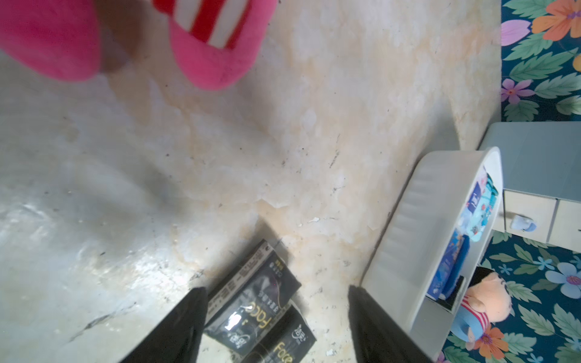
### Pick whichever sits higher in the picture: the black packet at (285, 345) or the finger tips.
The finger tips

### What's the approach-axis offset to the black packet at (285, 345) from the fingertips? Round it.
About 3 centimetres

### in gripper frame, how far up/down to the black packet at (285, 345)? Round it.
9 centimetres down

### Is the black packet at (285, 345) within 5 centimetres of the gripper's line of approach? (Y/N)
N

